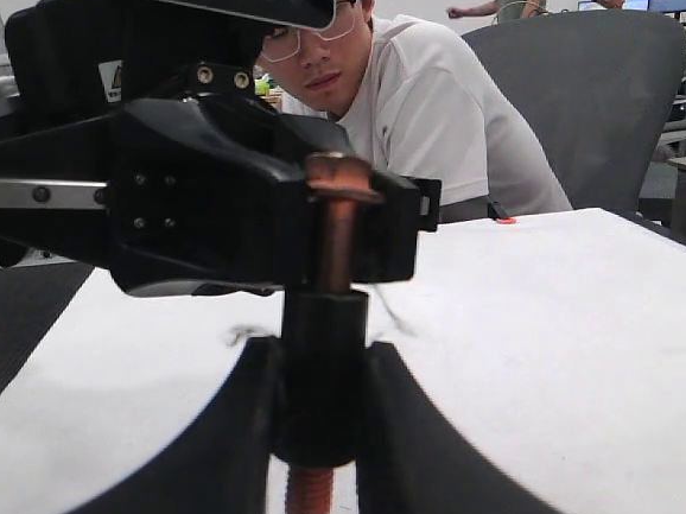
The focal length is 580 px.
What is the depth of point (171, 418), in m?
0.354
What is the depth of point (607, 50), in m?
1.016
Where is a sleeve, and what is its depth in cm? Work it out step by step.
Position in the image: (431, 124)
Edges: (417, 73), (450, 203)
Span in the image = √((450 − 417)² + (203 − 73)²) = 134 px
Actual span ≈ 16.4 cm
Distance = focal length × actual span / span in the image = 580 × 16.4 / 134 = 71.0 cm
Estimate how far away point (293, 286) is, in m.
0.111
